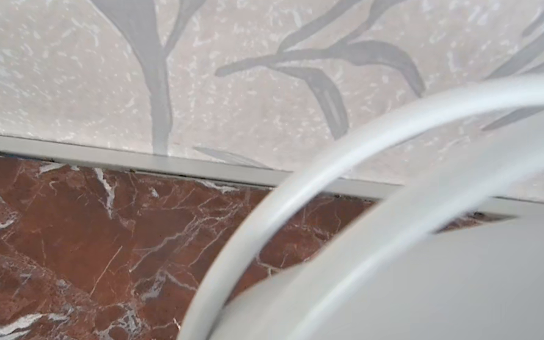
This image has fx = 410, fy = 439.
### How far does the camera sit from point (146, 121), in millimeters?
464 mm.

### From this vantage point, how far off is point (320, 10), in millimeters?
358 mm.

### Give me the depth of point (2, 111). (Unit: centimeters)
43.9 cm.

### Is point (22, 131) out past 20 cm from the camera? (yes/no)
Yes.

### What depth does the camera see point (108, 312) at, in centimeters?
39.0 cm.

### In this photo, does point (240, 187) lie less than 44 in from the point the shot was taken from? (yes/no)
Yes.

